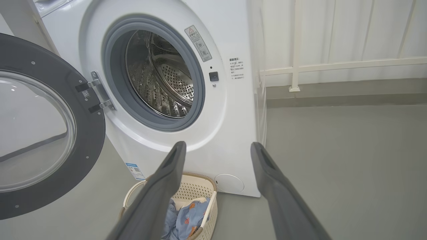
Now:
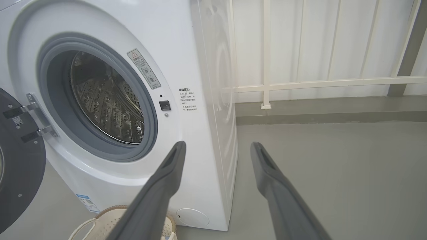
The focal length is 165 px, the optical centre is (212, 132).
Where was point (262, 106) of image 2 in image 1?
[290, 89]
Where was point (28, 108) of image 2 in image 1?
[93, 84]
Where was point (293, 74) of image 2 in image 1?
[324, 55]
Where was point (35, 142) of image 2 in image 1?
[98, 113]
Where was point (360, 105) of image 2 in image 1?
[397, 87]
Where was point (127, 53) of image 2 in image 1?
[184, 29]
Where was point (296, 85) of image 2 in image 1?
[327, 67]
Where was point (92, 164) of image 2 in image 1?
[142, 134]
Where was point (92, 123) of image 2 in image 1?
[141, 99]
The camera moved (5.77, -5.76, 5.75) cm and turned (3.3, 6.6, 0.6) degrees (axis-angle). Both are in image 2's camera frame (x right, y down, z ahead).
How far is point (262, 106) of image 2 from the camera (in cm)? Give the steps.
In image 1: (290, 89)
Lens distortion: small
Corrected for the turn = (290, 89) rotated by (-3.3, -6.6, -0.6) degrees = (267, 100)
Disparity in y = 100 − 106 = -6 px, too small to triangulate
Depth ≈ 122.3 cm
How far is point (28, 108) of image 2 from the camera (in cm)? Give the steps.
In image 1: (93, 84)
Lens distortion: too large to triangulate
Depth ≈ 43.3 cm
